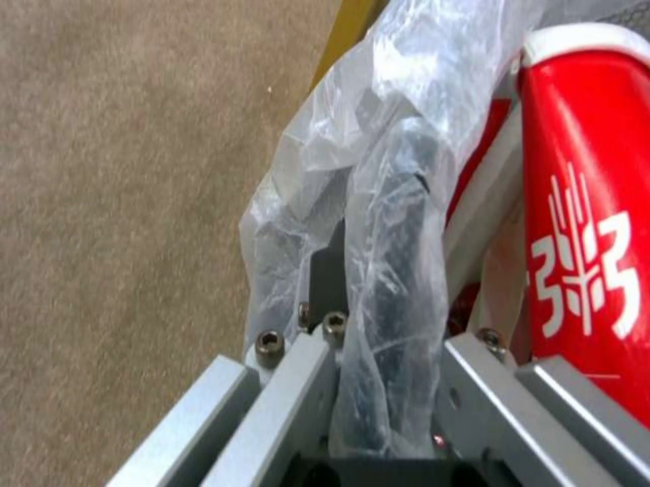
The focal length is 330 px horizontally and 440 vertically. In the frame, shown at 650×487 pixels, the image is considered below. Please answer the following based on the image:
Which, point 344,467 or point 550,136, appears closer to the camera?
point 344,467

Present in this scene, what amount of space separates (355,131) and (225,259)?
310 mm

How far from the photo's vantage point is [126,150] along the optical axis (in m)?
0.39

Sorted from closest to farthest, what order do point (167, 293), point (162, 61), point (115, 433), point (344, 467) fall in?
1. point (344, 467)
2. point (115, 433)
3. point (167, 293)
4. point (162, 61)

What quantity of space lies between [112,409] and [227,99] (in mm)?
322

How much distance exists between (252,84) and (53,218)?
28.2 cm

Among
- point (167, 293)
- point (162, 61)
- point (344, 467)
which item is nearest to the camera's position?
point (344, 467)

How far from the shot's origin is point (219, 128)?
450 millimetres

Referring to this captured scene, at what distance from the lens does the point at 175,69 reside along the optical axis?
45.5 centimetres

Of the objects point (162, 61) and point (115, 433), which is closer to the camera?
point (115, 433)

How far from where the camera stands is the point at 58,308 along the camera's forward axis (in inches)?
12.67

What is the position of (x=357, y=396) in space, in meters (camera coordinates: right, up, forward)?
(0.010, -0.032, 0.094)

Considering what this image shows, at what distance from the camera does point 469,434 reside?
0.08m

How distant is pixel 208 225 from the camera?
40.0 cm

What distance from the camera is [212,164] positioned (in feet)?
1.41

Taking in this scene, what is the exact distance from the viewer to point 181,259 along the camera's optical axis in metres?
0.38

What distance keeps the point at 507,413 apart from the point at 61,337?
0.38m

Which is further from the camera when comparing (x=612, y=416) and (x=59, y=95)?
(x=59, y=95)

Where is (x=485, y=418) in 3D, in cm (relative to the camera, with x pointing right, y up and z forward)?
(3.6, -2.9, 7.4)

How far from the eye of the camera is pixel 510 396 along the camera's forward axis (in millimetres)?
71

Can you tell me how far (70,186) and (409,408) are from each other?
407 mm

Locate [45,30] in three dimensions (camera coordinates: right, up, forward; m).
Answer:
(-0.345, 0.199, 0.406)

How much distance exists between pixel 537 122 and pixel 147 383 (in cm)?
35.7
